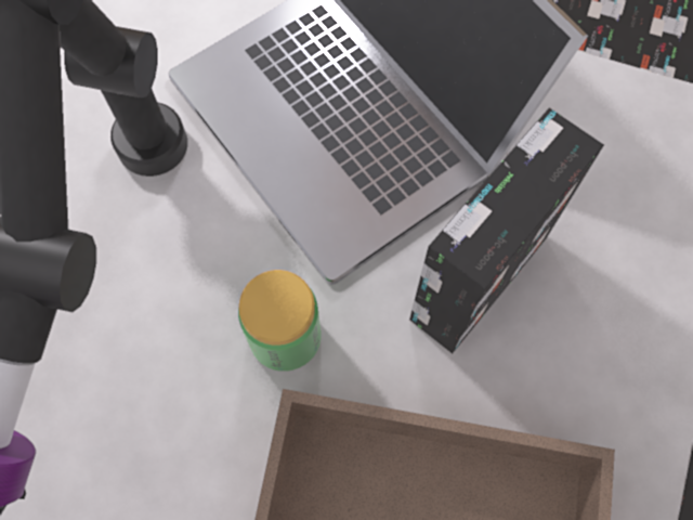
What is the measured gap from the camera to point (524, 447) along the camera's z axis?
71.0 cm

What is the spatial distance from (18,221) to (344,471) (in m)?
0.38

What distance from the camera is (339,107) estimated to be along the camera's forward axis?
2.922 feet

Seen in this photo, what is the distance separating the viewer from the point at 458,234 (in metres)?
0.63

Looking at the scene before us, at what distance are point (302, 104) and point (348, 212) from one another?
0.472ft

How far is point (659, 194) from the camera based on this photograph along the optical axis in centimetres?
86.6

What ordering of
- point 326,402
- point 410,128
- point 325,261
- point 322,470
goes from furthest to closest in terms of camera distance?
point 410,128 → point 325,261 → point 322,470 → point 326,402

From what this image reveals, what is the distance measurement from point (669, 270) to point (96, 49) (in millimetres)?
609

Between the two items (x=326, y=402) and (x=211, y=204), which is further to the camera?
(x=211, y=204)

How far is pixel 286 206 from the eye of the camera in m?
0.85

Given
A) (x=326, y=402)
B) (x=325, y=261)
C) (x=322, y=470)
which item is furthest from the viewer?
(x=325, y=261)

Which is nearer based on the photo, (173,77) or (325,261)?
(325,261)

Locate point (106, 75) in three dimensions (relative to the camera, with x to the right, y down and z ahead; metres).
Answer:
(-0.217, -0.167, 0.709)

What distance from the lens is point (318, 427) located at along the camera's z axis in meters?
0.77

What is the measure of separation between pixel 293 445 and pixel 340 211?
0.25 m

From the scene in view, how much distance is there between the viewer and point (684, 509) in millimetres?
1540

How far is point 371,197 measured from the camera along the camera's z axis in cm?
85.0

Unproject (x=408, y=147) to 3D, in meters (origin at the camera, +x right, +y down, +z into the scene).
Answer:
(0.069, -0.125, 0.873)

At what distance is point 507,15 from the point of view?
29.74 inches

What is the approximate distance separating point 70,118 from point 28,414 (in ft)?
1.11

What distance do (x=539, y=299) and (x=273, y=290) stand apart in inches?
11.47

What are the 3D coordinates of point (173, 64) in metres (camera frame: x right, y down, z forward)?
(-0.204, -0.231, 0.927)
